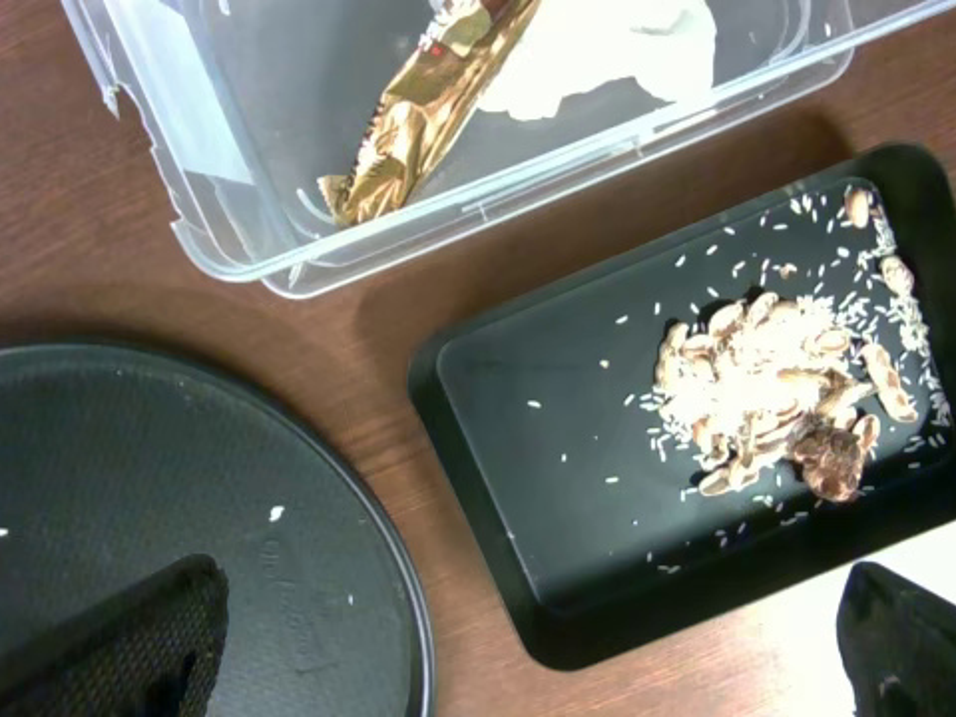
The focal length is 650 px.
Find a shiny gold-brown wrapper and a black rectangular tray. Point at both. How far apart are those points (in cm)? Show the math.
Shiny gold-brown wrapper: at (419, 124), depth ~ 29.1 cm
Black rectangular tray: at (534, 439), depth ~ 34.9 cm
Difference across the image ~ 15.8 cm
Depth difference = 34.9 - 29.1 = 5.8 cm
Distance = sqrt(difference across the image**2 + depth difference**2) = sqrt(15.8**2 + 5.8**2) = 16.8 cm
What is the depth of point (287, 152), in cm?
32.5
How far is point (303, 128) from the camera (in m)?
0.32
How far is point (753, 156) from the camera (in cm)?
33.2
